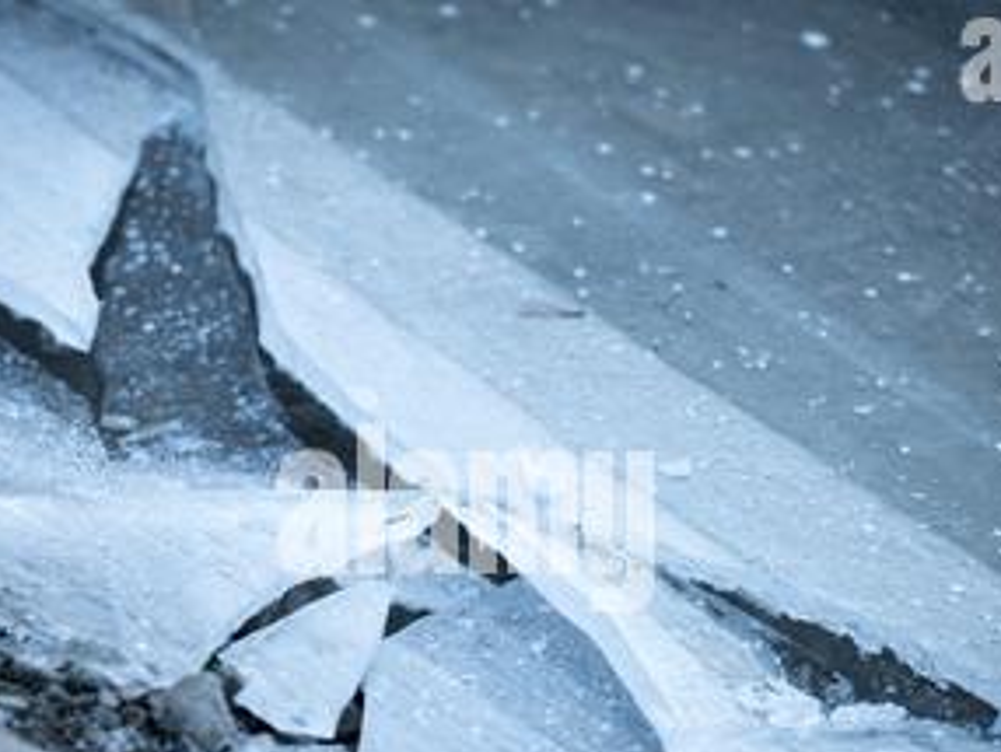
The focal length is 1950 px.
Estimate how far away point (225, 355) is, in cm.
187.3
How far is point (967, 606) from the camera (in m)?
1.687
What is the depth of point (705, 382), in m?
1.900
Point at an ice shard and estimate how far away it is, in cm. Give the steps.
Position in the image: (309, 662)
Endpoints: (253, 711), (390, 592)
Apparent size = √((390 - 253)² + (711 - 592)²) = 181 px
Actual size ≈ 14.5 cm
Distance from the camera = focal length × actual size / apparent size = 1950 × 14.5 / 181 = 156.2 cm
